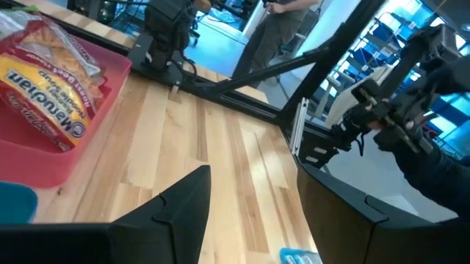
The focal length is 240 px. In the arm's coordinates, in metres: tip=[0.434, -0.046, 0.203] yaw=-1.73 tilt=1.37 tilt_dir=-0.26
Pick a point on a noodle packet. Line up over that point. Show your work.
Noodle packet: pixel (44, 81)
Where the gripper would land: below the picture
Offset right in the picture ≈ -0.198 m
Offset up in the picture ≈ 0.176 m
Picture right, in the arm's axes = (cos(yaw), sin(yaw)) = (cos(-1.73), sin(-1.73)) = (-0.159, -0.987)
Picture up, in the arm's axes = (-sin(yaw), cos(yaw)) = (0.987, -0.159)
Move = offset right · picture right + offset up · picture up = -0.198 · (-0.159, -0.987) + 0.176 · (0.987, -0.159) = (0.205, 0.167) m
New position = tip + move = (0.434, -0.046) + (0.205, 0.167) = (0.639, 0.121) m
Distance to move = √(0.205² + 0.167²) = 0.264 m
Lined up before the move (within 0.02 m)? 0.264 ≥ 0.02, so no
